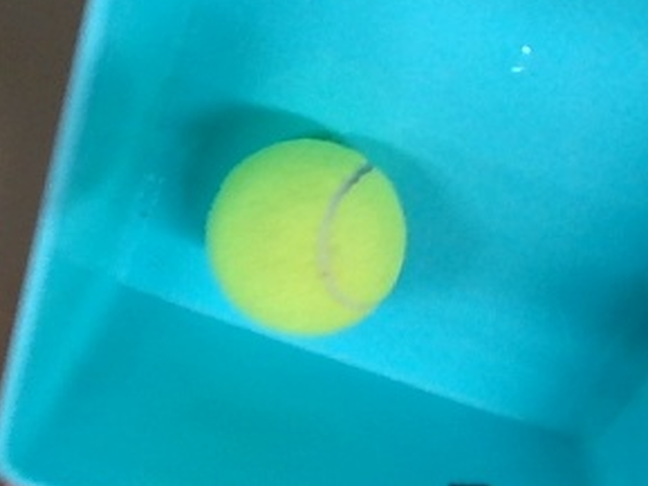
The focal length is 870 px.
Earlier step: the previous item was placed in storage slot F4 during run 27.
Need depth of the surface at (39, 408) from the camera. (Unit: meters)
around 0.298 m
How much more distant from the viewpoint is the surface at (348, 381) than the surface at (173, 482) (meters)?
around 0.065 m
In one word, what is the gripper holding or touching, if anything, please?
Nothing
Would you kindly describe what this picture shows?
A yellow-green tennis ball with a pale curved seam rests inside a bright blue plastic container.
How far do you reckon the tennis ball at (308, 238) is from the surface at (45, 90) (meters)?
around 0.118 m
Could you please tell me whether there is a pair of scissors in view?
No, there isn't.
Give the depth of the tennis ball at (308, 238) relative to the camera. (Unit: meters)
around 0.273 m
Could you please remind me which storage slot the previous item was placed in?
Slot F4
